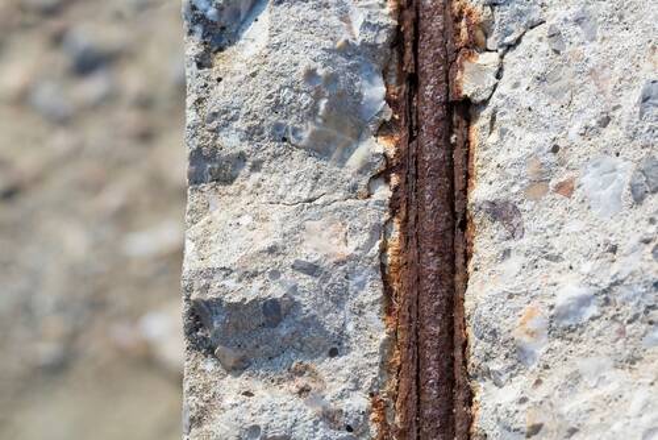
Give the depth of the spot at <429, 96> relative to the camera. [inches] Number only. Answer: 23.8
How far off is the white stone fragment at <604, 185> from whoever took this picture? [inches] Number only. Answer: 22.0
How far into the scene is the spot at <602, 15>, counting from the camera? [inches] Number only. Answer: 22.5
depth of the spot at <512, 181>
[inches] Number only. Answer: 22.9
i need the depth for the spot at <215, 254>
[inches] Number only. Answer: 24.0
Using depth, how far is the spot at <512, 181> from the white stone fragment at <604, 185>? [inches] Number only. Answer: 1.4
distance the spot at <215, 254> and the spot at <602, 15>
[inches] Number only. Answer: 6.1
